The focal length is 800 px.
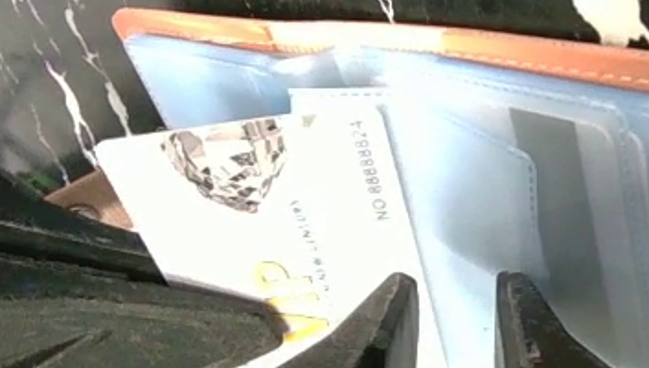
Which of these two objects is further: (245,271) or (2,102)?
(2,102)

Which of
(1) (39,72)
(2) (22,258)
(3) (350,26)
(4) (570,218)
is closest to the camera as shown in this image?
(4) (570,218)

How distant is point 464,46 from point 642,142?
0.04 m

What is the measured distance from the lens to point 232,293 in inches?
7.04

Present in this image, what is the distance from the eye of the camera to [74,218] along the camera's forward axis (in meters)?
0.18

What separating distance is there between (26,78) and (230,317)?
0.16 metres

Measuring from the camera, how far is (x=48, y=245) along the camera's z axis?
0.572 ft

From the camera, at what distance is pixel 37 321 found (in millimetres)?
171

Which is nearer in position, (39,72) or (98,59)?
(98,59)

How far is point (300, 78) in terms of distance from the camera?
0.525 feet

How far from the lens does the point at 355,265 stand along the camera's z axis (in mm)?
172

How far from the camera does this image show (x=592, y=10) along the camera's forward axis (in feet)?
0.36

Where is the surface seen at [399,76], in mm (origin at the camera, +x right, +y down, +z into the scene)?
(14, -19, 140)

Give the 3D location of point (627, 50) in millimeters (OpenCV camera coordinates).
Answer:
(43, -19, 109)

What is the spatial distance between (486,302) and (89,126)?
0.574 ft

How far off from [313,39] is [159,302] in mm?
63

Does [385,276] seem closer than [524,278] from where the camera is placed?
No

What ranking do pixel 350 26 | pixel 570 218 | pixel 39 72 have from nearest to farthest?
pixel 570 218, pixel 350 26, pixel 39 72

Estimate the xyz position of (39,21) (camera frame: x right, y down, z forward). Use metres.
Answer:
(-0.084, -0.049, 0.265)

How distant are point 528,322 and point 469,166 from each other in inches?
1.49

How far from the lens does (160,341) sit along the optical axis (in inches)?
7.03

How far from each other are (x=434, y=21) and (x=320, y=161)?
1.47 inches

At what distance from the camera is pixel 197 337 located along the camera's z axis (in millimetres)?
179
